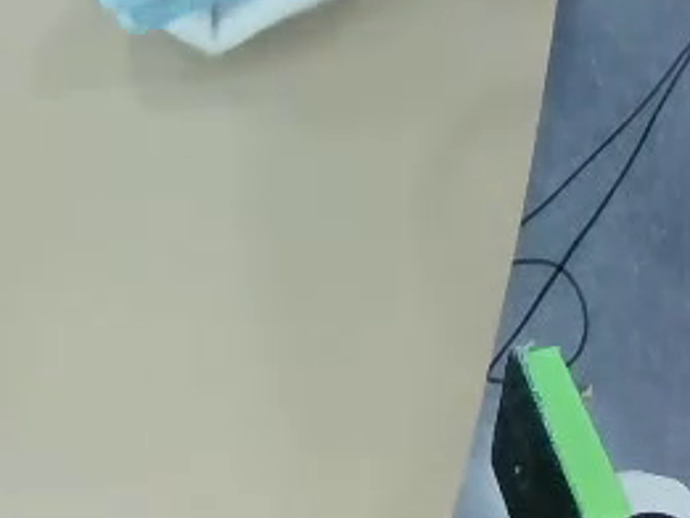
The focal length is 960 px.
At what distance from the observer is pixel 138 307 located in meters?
0.55

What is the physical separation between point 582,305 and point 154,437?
3.462 ft

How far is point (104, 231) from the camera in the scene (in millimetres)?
552

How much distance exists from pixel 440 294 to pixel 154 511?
21.4 cm

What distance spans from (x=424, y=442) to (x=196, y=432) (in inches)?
5.30

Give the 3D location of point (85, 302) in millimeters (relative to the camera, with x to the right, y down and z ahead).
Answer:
(-152, 27, 552)

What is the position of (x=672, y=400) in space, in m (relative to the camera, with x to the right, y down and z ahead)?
(0.540, 0.239, 1.508)

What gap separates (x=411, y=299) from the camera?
564 mm

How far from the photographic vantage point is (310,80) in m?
0.56

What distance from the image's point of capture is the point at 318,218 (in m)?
0.56

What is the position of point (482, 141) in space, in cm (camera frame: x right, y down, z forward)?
(8.3, -6.8, 56.5)

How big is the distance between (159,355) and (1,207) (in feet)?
0.43

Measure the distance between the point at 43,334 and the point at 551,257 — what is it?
106.2 centimetres

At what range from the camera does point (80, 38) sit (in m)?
0.55

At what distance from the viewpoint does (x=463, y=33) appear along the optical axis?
562 mm

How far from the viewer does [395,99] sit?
560 mm

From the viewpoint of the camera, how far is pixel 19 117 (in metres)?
0.55

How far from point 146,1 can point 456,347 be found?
26.7 cm
